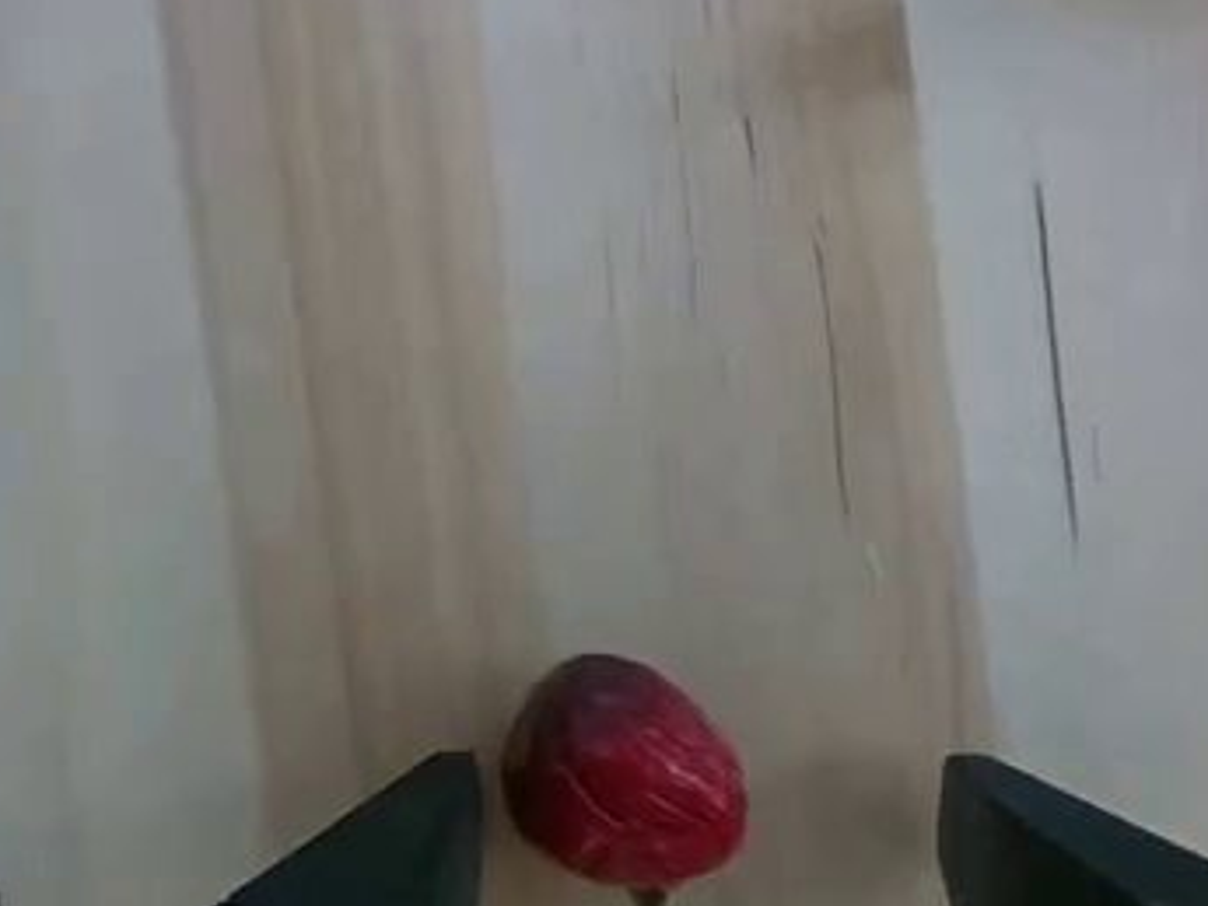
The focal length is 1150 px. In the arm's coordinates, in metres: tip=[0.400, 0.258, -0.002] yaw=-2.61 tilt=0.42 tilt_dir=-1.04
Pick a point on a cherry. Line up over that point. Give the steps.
Cherry: at (621, 771)
Going straight down, the gripper lands at: (744, 797)
Gap right in the image ≈ -0.012 m
Gap up in the image ≈ 0.003 m
Image right, in the arm's axes = (cos(yaw), sin(yaw)) = (cos(-2.61), sin(-2.61)) = (-0.862, -0.507)
Image up, in the arm's axes = (-sin(yaw), cos(yaw)) = (0.507, -0.862)
Move = gap right * image right + gap up * image up = -0.012 * (-0.862, -0.507) + 0.003 * (0.507, -0.862) = (0.012, 0.003) m
Target = tip + move = (0.400, 0.258) + (0.012, 0.003) = (0.412, 0.261) m
Length of the move = sqrt(0.012^2 + 0.003^2) = 0.012 m
Already lined up (within 0.02 m)? 0.012 < 0.02, so yes
